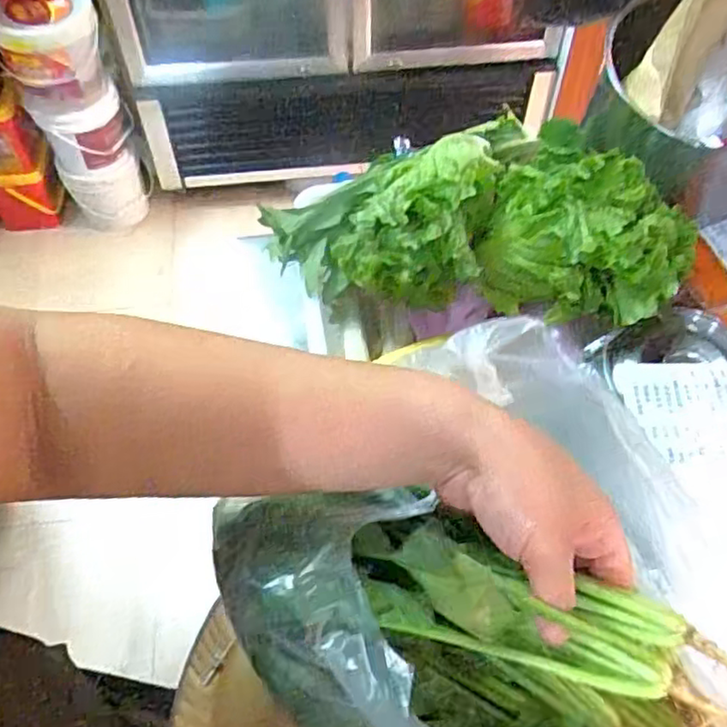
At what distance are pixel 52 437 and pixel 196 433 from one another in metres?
0.06

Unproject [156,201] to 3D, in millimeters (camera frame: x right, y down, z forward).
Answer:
(-602, -470, 1934)

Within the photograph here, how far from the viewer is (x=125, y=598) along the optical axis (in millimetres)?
1452

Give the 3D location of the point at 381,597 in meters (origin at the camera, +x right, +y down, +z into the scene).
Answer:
(0.010, 0.124, 0.352)

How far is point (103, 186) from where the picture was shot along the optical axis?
1810mm

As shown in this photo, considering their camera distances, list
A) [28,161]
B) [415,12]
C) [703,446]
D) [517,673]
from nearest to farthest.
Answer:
1. [517,673]
2. [703,446]
3. [28,161]
4. [415,12]

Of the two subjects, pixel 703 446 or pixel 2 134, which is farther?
pixel 2 134

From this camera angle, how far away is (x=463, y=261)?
0.59m

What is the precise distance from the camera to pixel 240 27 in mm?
1709

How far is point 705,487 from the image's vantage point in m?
0.53

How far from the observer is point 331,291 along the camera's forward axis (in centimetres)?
72.4

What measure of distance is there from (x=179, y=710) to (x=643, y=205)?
55.0 centimetres

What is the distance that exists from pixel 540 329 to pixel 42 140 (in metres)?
1.68

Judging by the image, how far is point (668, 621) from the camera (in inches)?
12.87

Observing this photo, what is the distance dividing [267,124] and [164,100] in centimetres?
28.0

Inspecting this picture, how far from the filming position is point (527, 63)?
5.475ft

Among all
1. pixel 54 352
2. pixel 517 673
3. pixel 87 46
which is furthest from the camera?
pixel 87 46

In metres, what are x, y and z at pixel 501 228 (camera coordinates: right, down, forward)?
(0.130, -0.128, 0.629)

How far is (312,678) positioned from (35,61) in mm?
1585

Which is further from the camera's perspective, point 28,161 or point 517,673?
point 28,161

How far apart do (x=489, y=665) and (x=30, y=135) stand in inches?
67.31

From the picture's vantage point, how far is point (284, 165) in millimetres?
1914

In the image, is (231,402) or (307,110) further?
(307,110)
